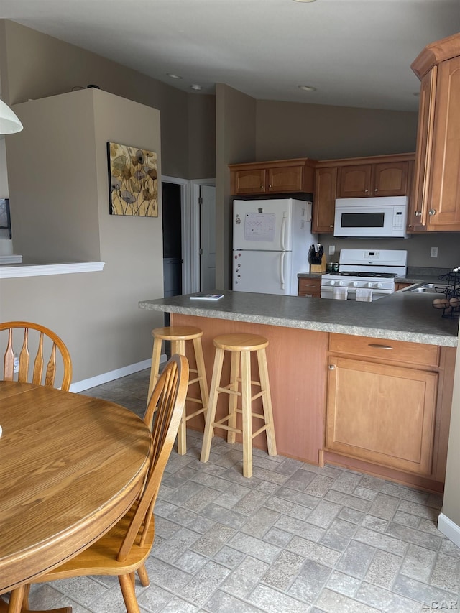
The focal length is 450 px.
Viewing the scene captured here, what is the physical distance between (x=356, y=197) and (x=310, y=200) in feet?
2.17

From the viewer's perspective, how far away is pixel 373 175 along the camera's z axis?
4.73 meters

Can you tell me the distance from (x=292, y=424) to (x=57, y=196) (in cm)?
282

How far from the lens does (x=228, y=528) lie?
198 cm

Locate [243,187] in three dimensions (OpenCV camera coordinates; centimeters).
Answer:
(16, -141, 536)

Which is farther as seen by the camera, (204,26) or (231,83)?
(231,83)

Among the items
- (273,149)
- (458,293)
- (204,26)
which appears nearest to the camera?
(458,293)

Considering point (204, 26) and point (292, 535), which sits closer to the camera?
point (292, 535)

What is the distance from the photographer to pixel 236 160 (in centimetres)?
547

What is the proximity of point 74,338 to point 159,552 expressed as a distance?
224 cm

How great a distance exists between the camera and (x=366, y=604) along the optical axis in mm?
1569

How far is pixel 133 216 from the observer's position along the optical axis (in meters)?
4.08

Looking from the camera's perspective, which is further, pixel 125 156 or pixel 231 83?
pixel 231 83

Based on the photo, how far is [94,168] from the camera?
12.2 ft

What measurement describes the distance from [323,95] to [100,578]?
15.7 feet

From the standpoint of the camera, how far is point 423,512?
2.09m

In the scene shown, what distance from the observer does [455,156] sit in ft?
6.75

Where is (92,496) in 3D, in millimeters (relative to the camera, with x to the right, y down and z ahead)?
(-302, 418, 999)

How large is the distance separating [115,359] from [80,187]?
1.51m

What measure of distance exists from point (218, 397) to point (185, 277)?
368 cm

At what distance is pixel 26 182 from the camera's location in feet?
13.5

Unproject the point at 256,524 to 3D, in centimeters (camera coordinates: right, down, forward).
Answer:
(12, 96, 201)

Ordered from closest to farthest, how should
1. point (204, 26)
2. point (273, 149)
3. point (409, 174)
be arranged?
point (204, 26)
point (409, 174)
point (273, 149)
